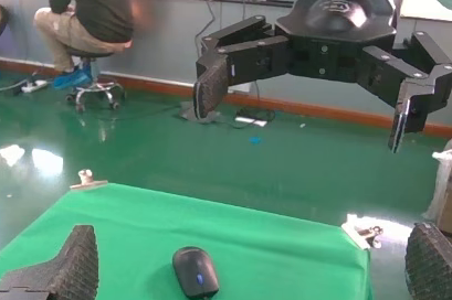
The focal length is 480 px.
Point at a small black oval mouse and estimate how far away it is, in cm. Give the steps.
Position in the image: (196, 271)
Endpoints: (177, 280), (214, 267)
Size in pixels = √((214 − 177)² + (280 − 267)²) = 39 px
Real size ≈ 6.0 cm
Distance from the camera = focal length × real size / size in pixels = 480 × 6.0 / 39 = 73.8 cm
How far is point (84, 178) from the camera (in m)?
1.01
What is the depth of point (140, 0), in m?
3.16
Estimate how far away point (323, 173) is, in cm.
252.8
